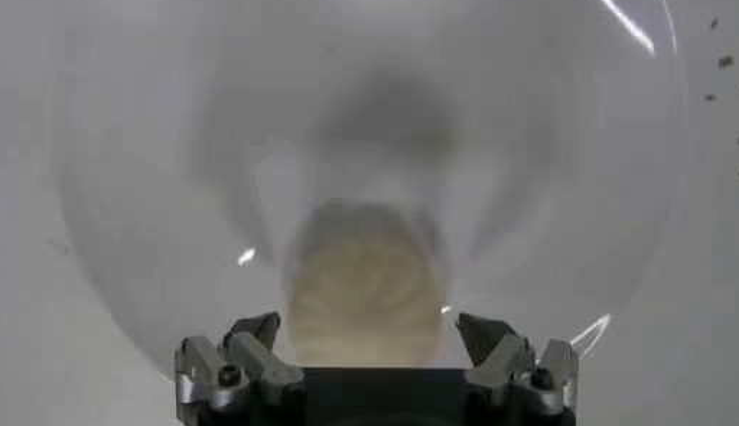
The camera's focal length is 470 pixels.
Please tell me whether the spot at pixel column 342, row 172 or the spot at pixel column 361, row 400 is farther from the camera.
spot at pixel column 342, row 172
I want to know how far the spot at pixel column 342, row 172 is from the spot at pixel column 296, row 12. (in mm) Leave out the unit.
85
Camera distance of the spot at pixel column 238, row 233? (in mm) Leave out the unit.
252
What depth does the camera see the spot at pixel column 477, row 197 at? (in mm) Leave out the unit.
263
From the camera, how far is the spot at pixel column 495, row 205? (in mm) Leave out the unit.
265
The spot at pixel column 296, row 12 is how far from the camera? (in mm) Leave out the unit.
238
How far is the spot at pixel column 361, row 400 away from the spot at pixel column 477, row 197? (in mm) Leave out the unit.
146
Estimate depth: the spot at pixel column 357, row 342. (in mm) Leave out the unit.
257
